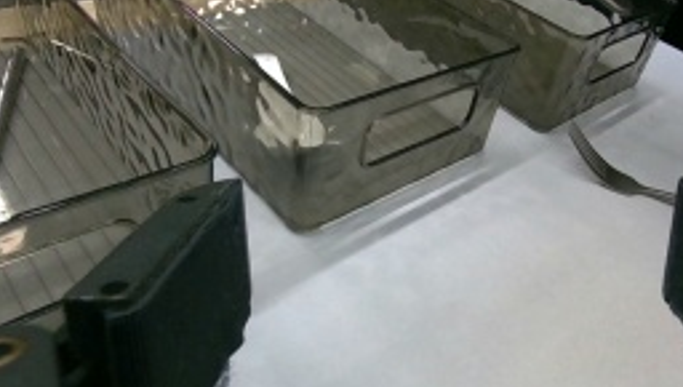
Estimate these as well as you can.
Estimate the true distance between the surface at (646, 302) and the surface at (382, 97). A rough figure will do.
0.18 m
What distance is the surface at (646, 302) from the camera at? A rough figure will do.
0.29 m
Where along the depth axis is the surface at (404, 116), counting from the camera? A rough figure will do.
0.39 m
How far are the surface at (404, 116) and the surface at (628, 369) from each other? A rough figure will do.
0.21 m
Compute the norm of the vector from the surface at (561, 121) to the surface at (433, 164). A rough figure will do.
0.12 m
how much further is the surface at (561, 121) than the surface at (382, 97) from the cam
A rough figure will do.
0.13 m
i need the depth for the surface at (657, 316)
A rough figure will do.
0.28 m
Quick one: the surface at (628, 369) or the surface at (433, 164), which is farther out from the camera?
the surface at (433, 164)
